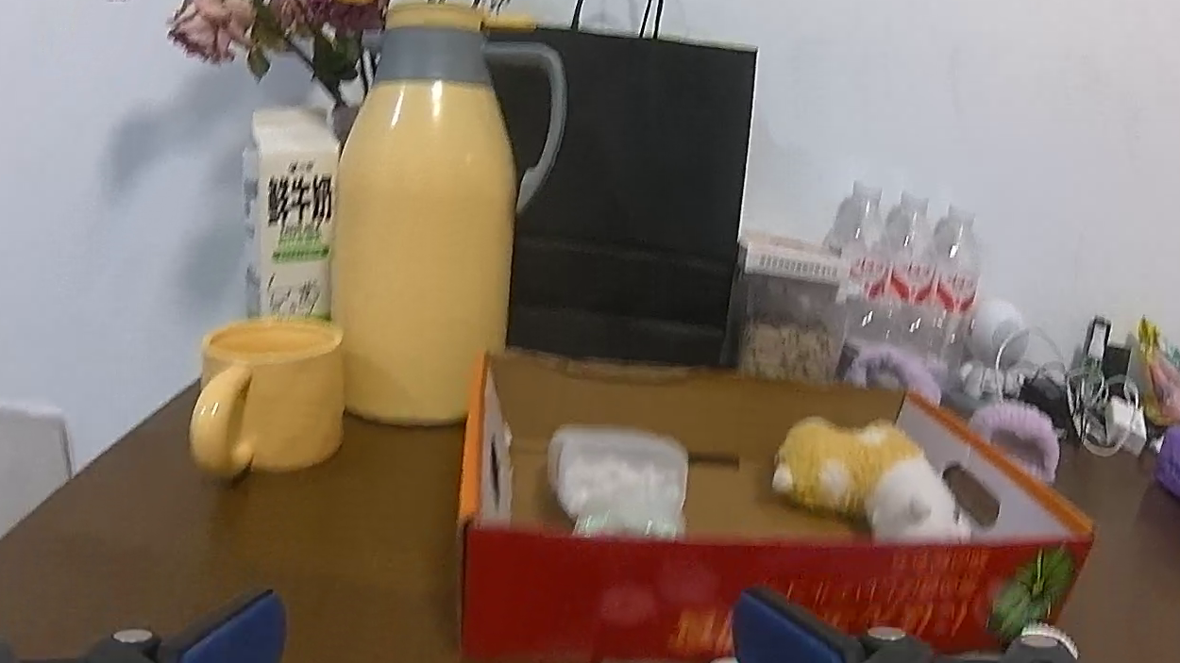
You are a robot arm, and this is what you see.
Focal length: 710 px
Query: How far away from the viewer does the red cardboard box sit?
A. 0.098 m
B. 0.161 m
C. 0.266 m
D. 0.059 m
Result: C. 0.266 m
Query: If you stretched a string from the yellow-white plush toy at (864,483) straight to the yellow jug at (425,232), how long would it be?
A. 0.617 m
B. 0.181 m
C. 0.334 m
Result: C. 0.334 m
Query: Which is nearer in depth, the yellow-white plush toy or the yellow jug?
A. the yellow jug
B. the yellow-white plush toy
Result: B. the yellow-white plush toy
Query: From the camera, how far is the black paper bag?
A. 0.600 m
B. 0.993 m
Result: A. 0.600 m
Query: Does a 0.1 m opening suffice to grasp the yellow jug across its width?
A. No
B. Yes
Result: A. No
